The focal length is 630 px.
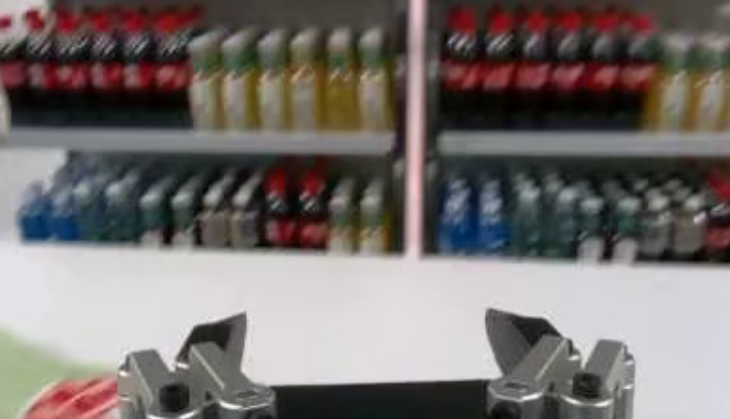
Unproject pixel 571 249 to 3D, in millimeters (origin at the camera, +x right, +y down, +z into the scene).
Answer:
(466, 90, 1399)

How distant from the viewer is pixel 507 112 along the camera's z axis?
4.445 ft

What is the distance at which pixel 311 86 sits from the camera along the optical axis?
1363 millimetres

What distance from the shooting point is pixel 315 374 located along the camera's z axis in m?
0.379

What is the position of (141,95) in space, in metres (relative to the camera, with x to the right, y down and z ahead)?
(-0.492, -0.249, 1.404)

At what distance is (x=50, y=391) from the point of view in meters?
0.359

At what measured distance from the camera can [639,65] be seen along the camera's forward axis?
4.224ft

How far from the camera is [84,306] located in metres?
0.461

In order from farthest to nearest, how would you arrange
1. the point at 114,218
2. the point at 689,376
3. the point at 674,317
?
the point at 114,218 > the point at 674,317 > the point at 689,376

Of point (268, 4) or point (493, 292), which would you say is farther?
point (268, 4)

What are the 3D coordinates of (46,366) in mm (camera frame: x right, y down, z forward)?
(-195, 96, 385)

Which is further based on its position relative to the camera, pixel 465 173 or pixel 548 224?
pixel 465 173

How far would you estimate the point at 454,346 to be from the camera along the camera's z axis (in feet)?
1.328

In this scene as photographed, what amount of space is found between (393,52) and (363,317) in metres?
0.973

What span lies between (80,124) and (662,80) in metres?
1.261

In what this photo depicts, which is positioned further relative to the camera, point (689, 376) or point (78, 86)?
point (78, 86)

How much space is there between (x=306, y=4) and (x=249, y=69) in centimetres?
32.6

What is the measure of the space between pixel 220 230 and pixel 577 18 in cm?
90.7

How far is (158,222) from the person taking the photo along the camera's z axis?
1.480 meters

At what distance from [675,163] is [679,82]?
1.021 feet

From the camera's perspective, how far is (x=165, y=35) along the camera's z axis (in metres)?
1.372

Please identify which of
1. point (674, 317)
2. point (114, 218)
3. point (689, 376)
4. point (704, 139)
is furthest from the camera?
point (114, 218)

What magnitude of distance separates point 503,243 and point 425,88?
0.411m
